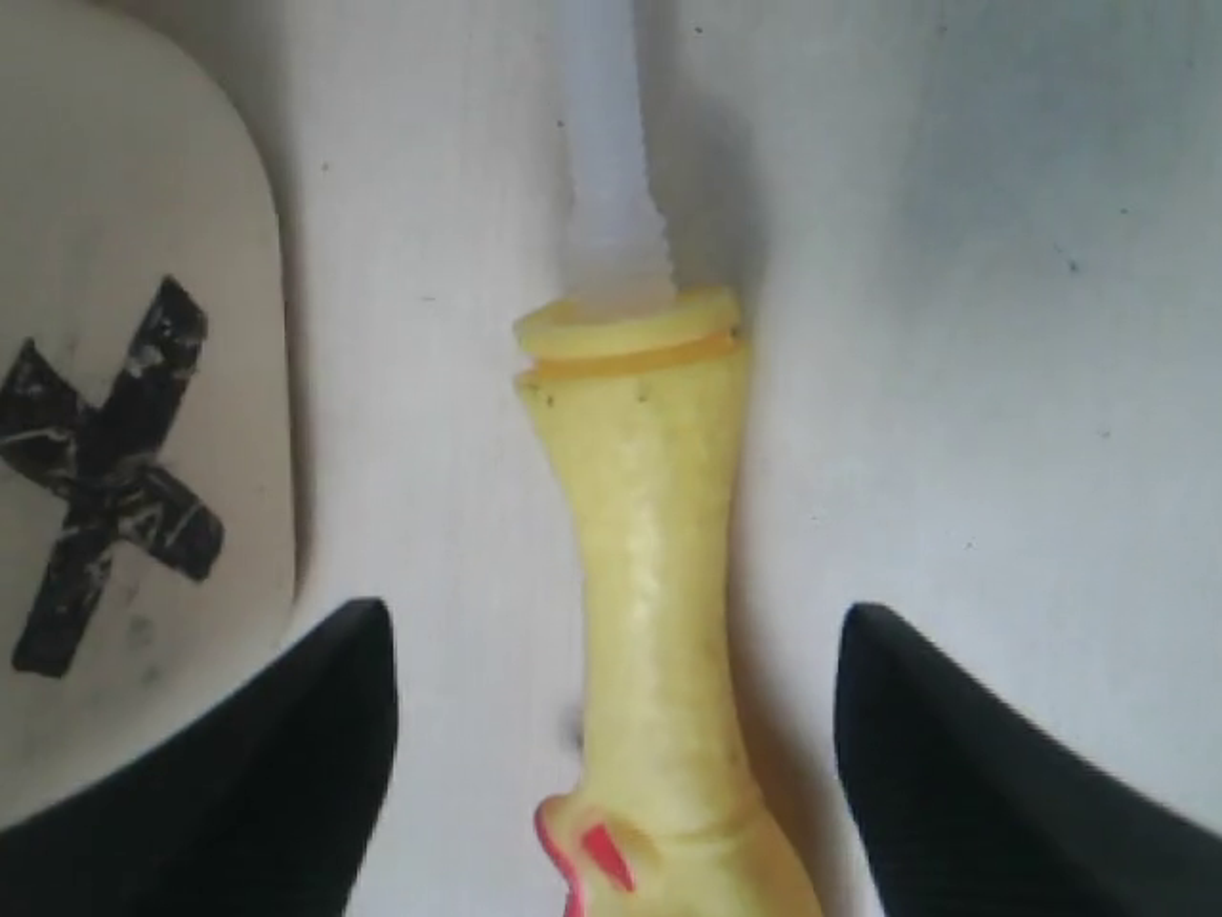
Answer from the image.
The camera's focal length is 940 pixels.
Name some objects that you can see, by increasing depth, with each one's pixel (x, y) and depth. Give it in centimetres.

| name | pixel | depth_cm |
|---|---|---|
| yellow rubber chicken toy | [634, 390] | 13.6 |
| white plastic stick | [617, 253] | 14.6 |

